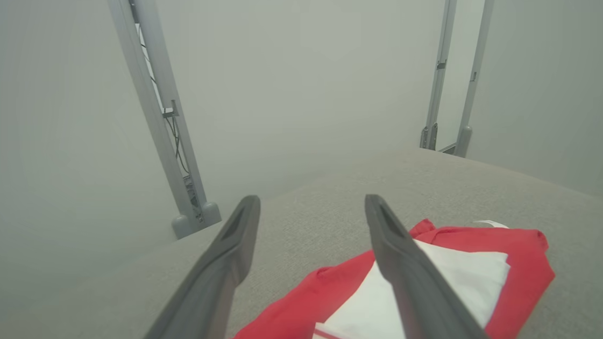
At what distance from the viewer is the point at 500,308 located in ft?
0.63

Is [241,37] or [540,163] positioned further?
[540,163]

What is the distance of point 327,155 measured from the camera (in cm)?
85.5

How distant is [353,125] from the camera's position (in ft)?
2.87

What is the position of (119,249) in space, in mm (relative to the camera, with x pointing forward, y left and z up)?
(582, 396, -175)

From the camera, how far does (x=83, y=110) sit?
1.575ft

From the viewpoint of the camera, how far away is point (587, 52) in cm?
62.7

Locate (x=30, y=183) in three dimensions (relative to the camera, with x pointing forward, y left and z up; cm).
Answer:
(46.3, 46.9, -2.4)

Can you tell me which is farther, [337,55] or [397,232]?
[337,55]

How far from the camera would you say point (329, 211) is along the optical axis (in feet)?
1.23

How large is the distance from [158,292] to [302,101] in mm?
576

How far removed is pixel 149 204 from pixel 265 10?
0.50 m

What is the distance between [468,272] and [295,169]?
63.8 centimetres

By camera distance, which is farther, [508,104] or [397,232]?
[508,104]

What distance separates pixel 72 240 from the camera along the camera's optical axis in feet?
1.72

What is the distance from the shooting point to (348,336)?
18.1 centimetres

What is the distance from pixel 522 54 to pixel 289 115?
0.75 meters

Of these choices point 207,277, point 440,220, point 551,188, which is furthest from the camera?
point 551,188

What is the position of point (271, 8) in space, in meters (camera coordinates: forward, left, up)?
(0.611, 0.066, 0.360)

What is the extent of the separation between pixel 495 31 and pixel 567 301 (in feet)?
3.00

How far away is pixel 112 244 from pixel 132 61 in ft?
1.23

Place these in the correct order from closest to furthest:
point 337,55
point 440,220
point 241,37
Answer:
point 440,220 < point 241,37 < point 337,55

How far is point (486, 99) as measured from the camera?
0.91 m
